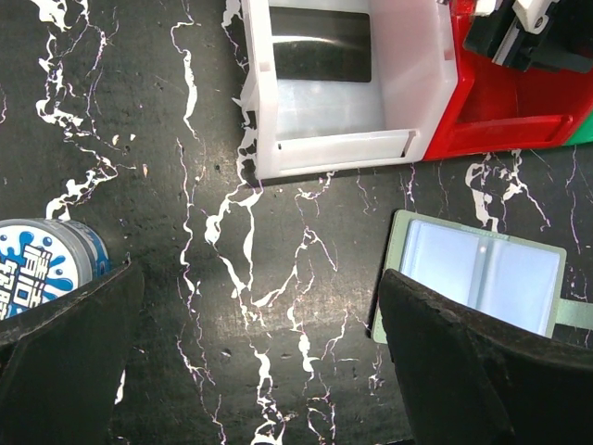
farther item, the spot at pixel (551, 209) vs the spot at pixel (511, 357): the spot at pixel (551, 209)
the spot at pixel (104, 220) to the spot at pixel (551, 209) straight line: 36.3 cm
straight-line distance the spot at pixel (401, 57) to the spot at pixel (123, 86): 19.5 cm
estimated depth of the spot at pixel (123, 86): 27.1 cm
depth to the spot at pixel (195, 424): 28.4 cm
